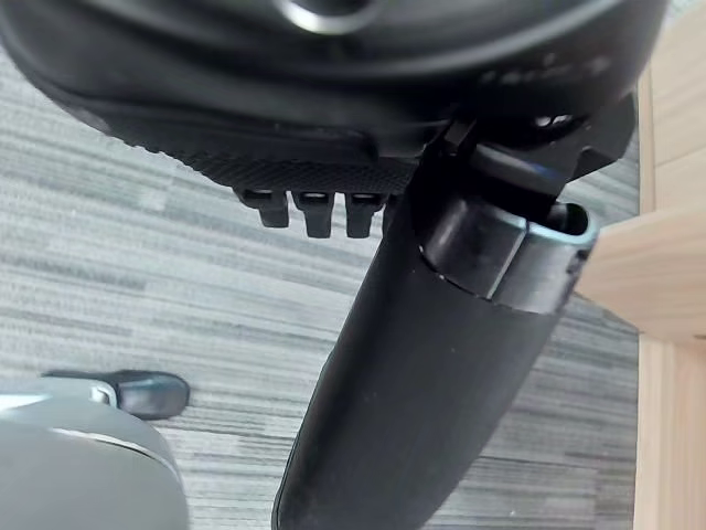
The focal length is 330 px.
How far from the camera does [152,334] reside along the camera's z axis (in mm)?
507

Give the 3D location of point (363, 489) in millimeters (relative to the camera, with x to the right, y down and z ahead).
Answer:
(-1, 42, 67)

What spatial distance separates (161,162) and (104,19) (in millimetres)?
620

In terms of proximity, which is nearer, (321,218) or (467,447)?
(467,447)

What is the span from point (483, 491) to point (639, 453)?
433 mm

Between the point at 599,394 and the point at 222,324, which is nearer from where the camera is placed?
the point at 222,324

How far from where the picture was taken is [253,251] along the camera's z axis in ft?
1.86

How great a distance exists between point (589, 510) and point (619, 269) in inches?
21.35

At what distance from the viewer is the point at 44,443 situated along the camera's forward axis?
0.20 metres

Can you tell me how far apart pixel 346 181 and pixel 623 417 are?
100.5 cm

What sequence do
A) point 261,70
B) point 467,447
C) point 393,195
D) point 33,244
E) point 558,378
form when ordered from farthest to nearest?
point 558,378, point 33,244, point 393,195, point 467,447, point 261,70

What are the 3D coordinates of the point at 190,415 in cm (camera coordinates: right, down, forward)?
(-27.2, 20.5, 51.0)

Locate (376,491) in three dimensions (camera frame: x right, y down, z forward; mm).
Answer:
(2, 42, 66)

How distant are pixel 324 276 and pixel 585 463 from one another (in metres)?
0.71

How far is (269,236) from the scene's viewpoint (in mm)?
578

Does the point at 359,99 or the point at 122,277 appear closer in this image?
the point at 359,99

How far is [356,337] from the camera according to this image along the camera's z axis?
6.1 centimetres

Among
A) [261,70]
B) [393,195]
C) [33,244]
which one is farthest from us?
[33,244]

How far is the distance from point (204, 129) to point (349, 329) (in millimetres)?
42

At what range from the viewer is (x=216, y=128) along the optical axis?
0.05 m

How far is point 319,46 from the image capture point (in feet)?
0.12

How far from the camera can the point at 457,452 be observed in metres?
0.06

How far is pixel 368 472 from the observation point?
65mm
